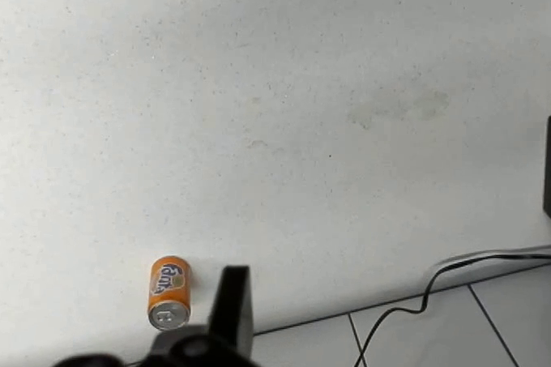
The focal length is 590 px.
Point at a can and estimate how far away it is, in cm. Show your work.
Position in the image: (168, 276)
Edge pixels: (149, 293), (190, 293)
Apparent span = 190 - 149 = 41 px
Real span ~ 5.3 cm
Distance from the camera = focal length * real span / apparent span = 590 * 5.3 / 41 = 76.3 cm
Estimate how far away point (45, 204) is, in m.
0.79
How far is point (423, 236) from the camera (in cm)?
90.8
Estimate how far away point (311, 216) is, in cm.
86.1
